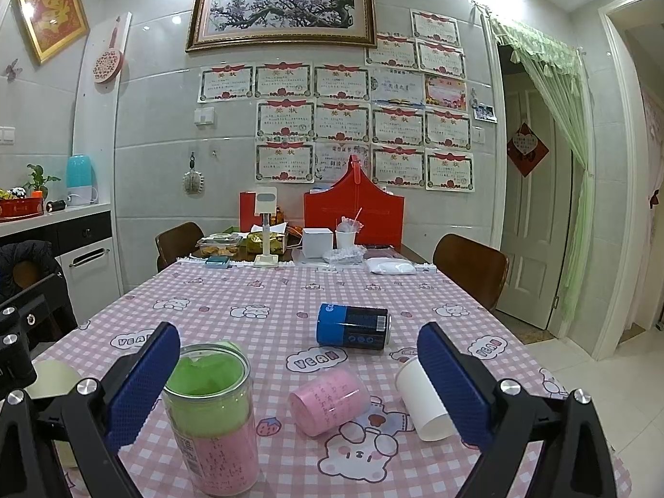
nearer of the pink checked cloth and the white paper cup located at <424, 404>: white paper cup
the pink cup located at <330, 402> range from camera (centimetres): 26.3
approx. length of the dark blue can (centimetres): 11.0
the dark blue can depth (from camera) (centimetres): 42.6
